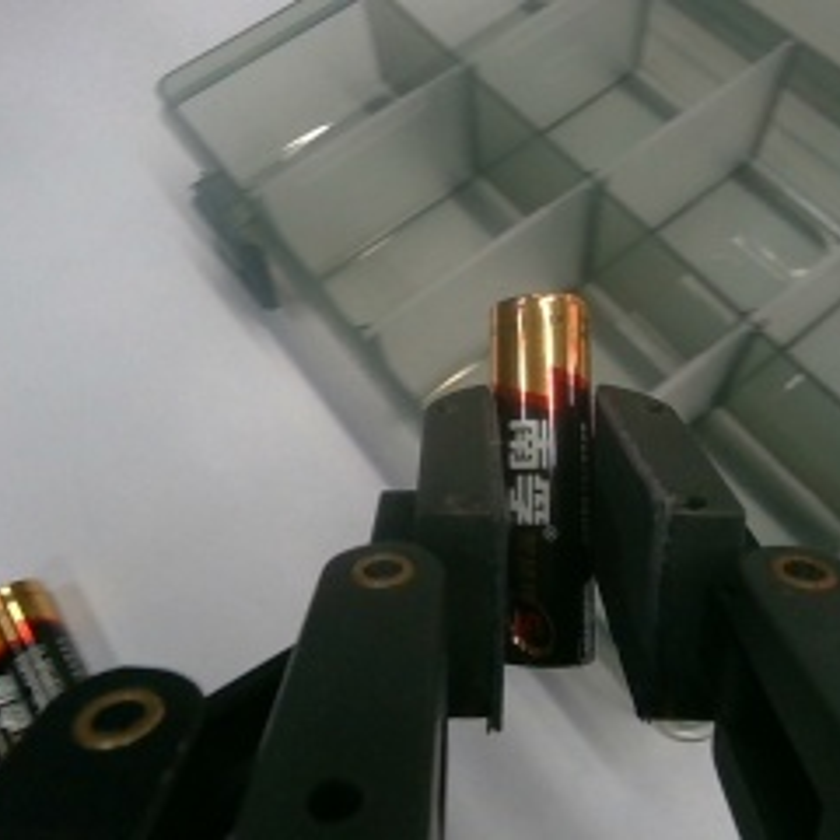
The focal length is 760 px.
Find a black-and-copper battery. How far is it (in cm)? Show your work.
Pixel: (540, 344)
Edge pixels: (539, 295), (545, 663)
Span in the image = √((545 - 539)² + (663 - 295)²) = 368 px
Real span ≈ 4.4 cm
Distance from the camera = focal length × real span / span in the image = 760 × 4.4 / 368 = 9.1 cm
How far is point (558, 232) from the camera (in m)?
0.178
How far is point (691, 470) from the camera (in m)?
0.077
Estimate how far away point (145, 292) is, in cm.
22.2
